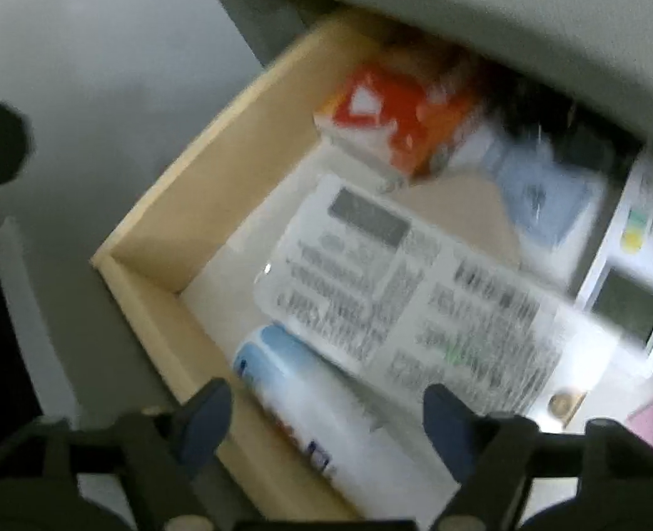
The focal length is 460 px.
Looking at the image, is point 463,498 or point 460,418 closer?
point 463,498

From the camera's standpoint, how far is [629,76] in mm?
92

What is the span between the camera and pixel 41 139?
0.363 m

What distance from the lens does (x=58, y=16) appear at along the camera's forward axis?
0.305 meters

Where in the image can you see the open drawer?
[166,225]

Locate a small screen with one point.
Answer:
[631,305]

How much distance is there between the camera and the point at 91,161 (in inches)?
16.38

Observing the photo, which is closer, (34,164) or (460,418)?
(460,418)

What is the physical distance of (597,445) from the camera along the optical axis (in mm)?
71

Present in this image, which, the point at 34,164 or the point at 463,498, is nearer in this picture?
the point at 463,498

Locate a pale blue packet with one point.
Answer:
[541, 200]

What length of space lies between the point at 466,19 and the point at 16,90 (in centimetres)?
37.9

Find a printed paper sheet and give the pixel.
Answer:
[416,300]

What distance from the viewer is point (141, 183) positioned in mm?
472

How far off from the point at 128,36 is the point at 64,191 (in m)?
0.167

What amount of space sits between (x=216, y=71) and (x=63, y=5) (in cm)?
18.1

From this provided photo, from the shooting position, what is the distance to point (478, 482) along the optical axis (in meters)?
0.065

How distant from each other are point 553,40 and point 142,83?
0.399 m

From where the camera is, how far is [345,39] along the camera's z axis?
285 mm

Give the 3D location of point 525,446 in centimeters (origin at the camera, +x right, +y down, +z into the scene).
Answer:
(3.6, 3.3, 7.4)

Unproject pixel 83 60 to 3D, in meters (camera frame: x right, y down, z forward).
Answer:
(-0.219, -0.186, 0.346)

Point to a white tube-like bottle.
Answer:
[329, 425]
